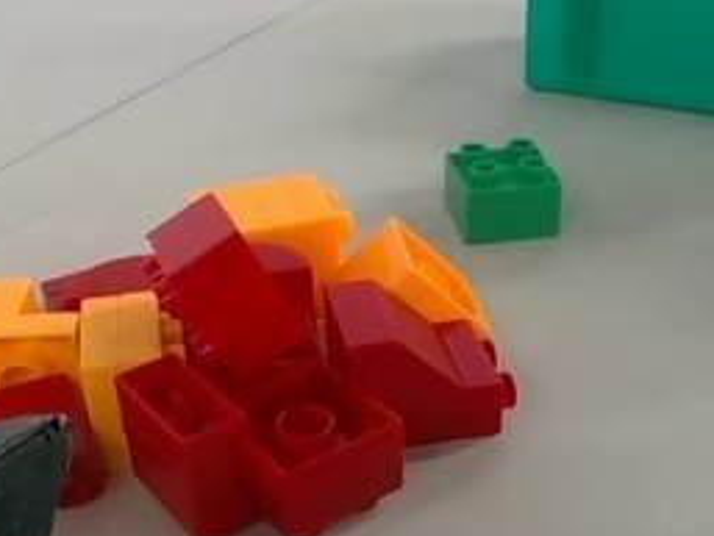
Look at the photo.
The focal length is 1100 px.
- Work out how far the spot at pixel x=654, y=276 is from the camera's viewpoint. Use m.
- 0.326 m
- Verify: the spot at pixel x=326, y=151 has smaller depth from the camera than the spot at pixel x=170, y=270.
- nope
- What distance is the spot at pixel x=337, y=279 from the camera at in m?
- 0.292 m
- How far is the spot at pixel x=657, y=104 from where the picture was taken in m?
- 0.450 m
